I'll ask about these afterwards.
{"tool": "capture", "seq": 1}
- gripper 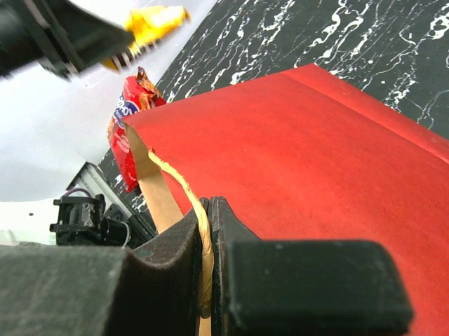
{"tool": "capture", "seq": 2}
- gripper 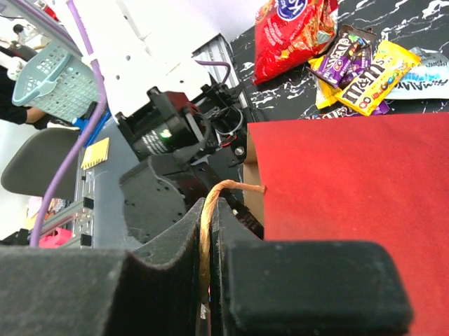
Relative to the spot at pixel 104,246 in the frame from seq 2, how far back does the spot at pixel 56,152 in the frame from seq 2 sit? by 47.7 centimeters
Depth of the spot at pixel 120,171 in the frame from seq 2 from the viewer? About 74.8 centimeters.
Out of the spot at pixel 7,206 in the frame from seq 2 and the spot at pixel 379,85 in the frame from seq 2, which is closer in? It's the spot at pixel 379,85 in the frame from seq 2.
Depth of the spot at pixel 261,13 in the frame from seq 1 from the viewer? Somewhere near 63.6 centimeters.
